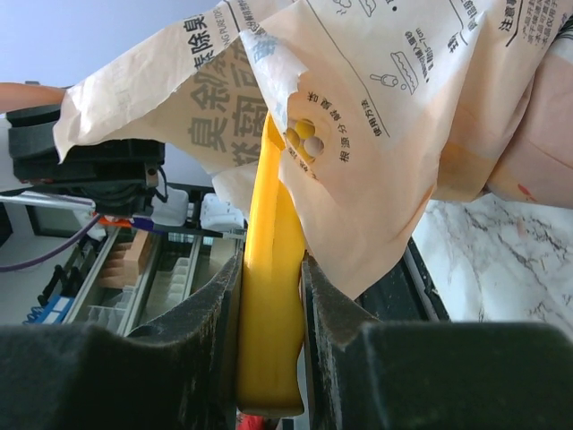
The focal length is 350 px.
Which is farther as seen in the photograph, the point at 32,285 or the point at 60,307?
the point at 32,285

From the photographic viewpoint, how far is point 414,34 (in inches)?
5.86

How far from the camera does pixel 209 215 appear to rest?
1.912ft

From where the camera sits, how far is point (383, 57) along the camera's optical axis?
6.03 inches

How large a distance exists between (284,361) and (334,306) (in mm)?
30

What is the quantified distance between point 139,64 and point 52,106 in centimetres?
10.2

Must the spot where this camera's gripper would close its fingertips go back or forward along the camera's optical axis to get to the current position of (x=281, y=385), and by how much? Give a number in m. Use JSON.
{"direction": "back", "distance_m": 0.047}

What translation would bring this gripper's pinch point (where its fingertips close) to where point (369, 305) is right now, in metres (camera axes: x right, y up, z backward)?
(0.098, -0.081, -0.253)

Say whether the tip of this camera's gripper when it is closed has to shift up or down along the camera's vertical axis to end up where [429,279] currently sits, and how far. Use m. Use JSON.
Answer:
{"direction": "down", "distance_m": 0.033}

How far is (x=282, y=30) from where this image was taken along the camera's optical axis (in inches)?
6.37

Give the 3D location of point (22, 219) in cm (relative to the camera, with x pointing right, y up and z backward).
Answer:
(-222.1, -1.8, -289.9)

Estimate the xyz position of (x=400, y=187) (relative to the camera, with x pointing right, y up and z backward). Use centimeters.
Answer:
(5.0, 1.3, -15.8)

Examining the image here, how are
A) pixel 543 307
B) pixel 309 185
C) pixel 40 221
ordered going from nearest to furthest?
pixel 309 185
pixel 543 307
pixel 40 221

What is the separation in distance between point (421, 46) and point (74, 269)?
2796 mm

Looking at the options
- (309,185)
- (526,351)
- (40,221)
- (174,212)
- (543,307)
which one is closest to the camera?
(526,351)

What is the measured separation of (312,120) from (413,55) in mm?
52

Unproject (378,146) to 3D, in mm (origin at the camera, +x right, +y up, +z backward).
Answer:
(40, 31, -156)

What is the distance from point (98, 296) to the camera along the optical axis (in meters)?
2.318

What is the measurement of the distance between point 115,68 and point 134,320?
90.64 inches

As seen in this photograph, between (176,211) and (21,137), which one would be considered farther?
(176,211)

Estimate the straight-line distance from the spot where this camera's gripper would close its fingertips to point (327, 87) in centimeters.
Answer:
8.1

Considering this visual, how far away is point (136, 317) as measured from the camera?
2.230 m

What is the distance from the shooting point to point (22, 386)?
0.031m

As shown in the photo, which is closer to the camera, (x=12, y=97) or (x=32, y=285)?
(x=12, y=97)

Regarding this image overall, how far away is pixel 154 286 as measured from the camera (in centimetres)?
253.7

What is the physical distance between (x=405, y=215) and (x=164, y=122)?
14.2cm

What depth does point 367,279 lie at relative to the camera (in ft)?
0.494
